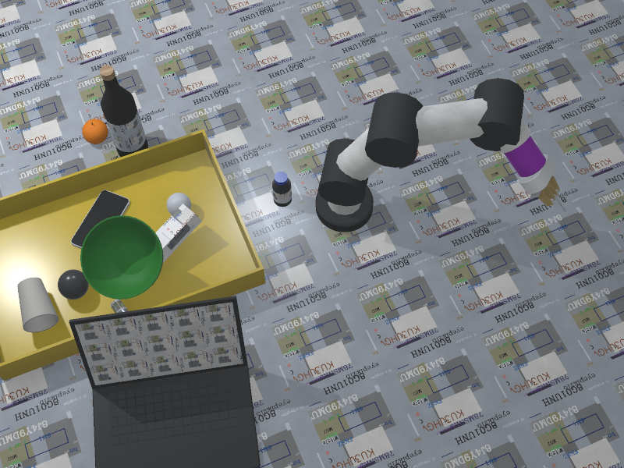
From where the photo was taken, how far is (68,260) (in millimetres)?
2056

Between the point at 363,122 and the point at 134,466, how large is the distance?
0.982 metres

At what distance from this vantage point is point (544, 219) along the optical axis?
2.095m

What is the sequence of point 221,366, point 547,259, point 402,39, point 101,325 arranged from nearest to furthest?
point 101,325
point 221,366
point 547,259
point 402,39

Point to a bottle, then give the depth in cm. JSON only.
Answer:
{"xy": [281, 189], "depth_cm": 205.5}

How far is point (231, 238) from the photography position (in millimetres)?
2078

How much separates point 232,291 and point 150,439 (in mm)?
364

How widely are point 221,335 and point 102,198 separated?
1.658 feet

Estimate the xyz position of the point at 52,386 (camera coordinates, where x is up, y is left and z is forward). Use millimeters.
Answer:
(-325, 553, 1916)

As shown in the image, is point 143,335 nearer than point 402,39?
Yes

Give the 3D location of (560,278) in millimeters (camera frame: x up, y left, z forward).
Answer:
(-99, -560, 2023)

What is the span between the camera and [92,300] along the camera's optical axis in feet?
6.584

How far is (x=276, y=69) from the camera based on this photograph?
231.3 centimetres

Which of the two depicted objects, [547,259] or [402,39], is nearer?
[547,259]

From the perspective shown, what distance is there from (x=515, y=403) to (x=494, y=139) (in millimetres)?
555

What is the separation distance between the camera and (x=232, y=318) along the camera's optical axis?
71.79 inches

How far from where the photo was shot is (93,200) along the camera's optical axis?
213.0 cm

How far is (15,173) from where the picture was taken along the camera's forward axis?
217.2 centimetres
